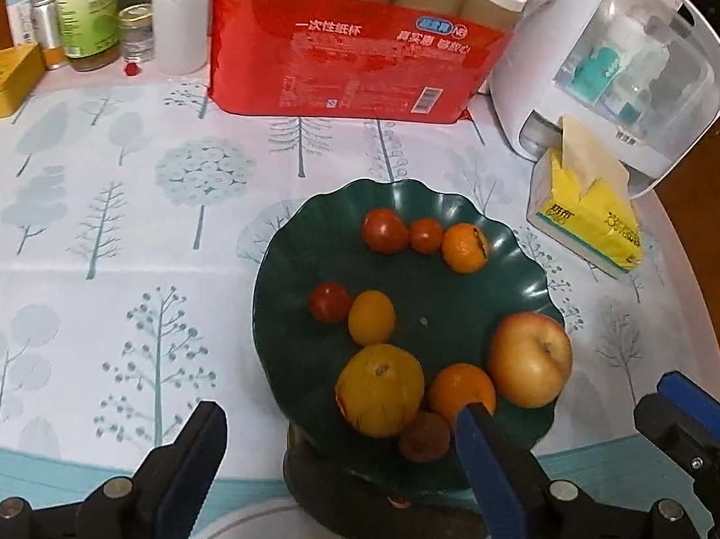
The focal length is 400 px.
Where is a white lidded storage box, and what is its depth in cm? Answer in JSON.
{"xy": [618, 62], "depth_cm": 33.3}
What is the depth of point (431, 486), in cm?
22.2
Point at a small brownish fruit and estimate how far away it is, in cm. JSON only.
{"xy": [423, 437], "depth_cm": 22.6}
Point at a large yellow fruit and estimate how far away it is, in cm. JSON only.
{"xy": [381, 390], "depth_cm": 21.3}
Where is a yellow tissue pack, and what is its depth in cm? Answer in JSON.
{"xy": [586, 218], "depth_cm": 33.7}
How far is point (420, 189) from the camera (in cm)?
32.4
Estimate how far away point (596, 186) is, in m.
0.326
